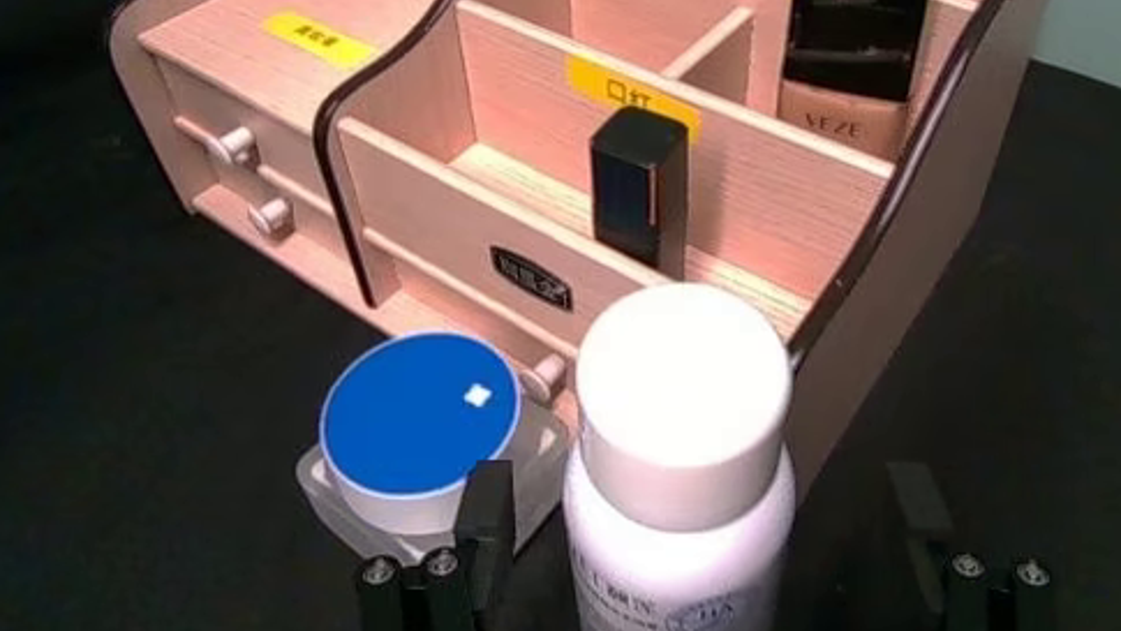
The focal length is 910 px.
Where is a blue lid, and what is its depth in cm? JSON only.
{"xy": [421, 407], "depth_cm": 24.5}
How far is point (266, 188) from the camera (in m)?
0.35
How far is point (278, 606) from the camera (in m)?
0.26
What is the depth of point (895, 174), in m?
0.23
